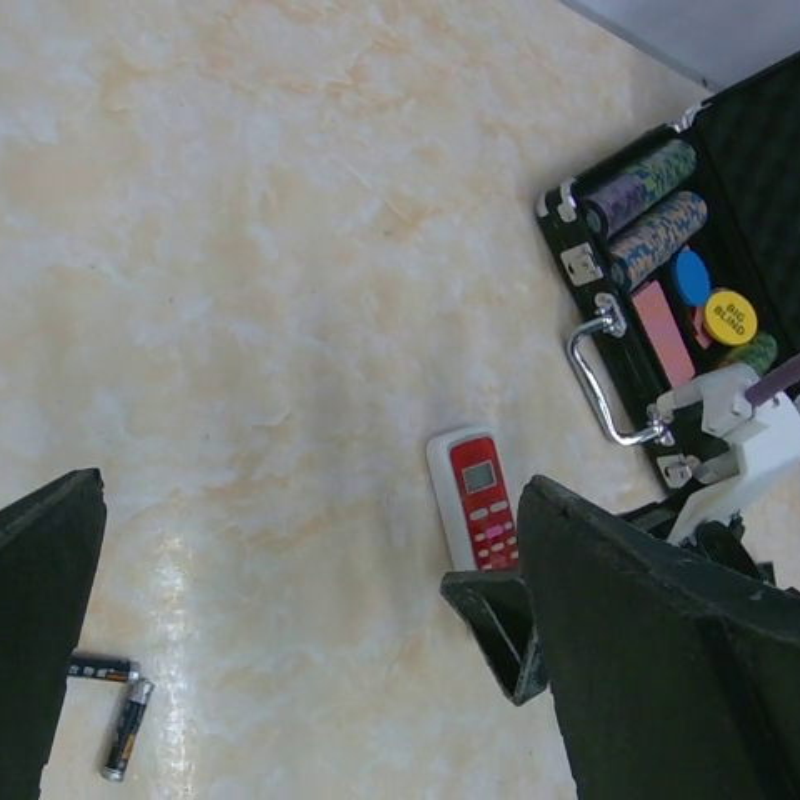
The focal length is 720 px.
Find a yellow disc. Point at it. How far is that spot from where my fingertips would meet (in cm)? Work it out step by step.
Where the fingertips would meet: pixel (303, 494), depth ≈ 14.9 cm
Yellow disc: pixel (730, 317), depth ≈ 63.7 cm
Forward = object depth - fingertip depth = 63.7 - 14.9 = 48.8 cm
Right of the fingertips ≈ 38.1 cm
Down from the fingertips ≈ -9.3 cm
Total distance = sqrt(forward^2 + right^2 + down^2) = sqrt(48.8^2 + 38.1^2 + (-9.3)^2) = 62.6 cm
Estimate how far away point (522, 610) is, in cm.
34.2
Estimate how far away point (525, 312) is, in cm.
53.1
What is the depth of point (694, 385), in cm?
28.7
